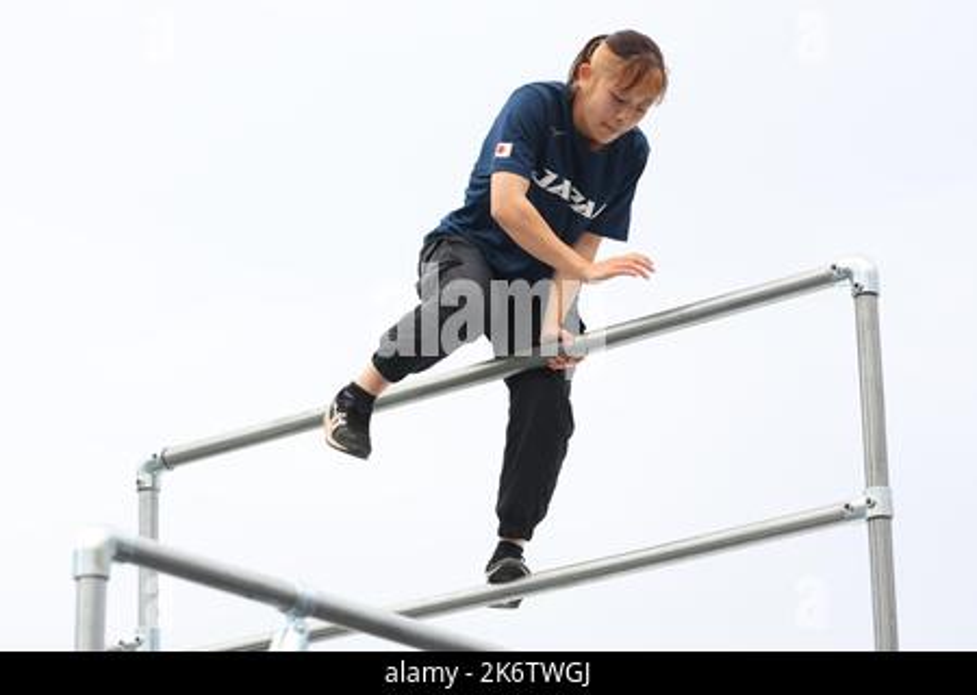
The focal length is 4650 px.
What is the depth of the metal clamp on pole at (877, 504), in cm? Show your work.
Endpoints: (879, 486), (879, 517)
True span ≈ 5.8 cm
Span in pixels = 517 - 486 = 31 px
Distance from the camera = focal length * true span / span in pixels = 4650 * 5.8 / 31 = 870.0 cm
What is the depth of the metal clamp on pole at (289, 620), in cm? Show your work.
Endpoints: (296, 589), (297, 651)
True span ≈ 8.1 cm
Span in pixels = sqrt((297 - 296)^2 + (651 - 589)^2) = 62 px
Distance from the camera = focal length * true span / span in pixels = 4650 * 8.1 / 62 = 607.5 cm
